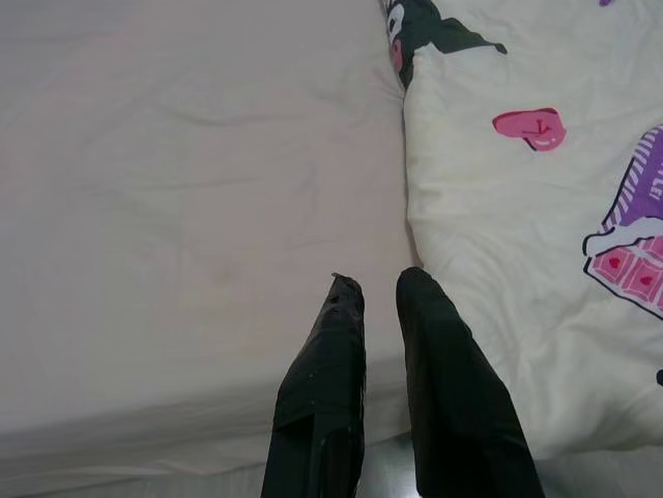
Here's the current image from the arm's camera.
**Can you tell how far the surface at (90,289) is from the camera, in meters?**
It's 0.456m away.

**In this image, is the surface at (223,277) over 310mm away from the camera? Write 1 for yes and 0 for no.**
1

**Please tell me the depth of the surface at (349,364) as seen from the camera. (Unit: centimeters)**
That's 7.1cm.

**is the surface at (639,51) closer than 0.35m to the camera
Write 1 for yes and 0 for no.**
0

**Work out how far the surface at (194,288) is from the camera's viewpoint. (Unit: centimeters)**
Approximately 44.4cm.

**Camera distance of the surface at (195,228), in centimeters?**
Depth: 48.0cm.

